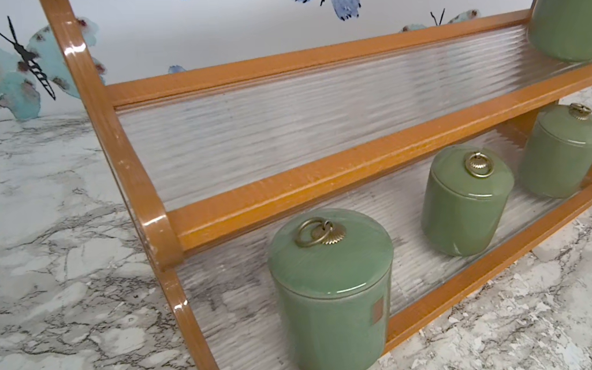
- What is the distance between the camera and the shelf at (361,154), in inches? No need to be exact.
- About 9 inches.
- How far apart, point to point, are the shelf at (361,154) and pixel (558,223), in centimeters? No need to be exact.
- About 28 centimeters.
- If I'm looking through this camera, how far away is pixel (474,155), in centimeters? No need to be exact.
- About 31 centimeters.
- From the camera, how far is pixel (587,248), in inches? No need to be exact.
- About 14 inches.
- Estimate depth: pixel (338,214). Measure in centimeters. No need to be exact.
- About 26 centimeters.
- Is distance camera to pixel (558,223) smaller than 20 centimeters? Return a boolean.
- False
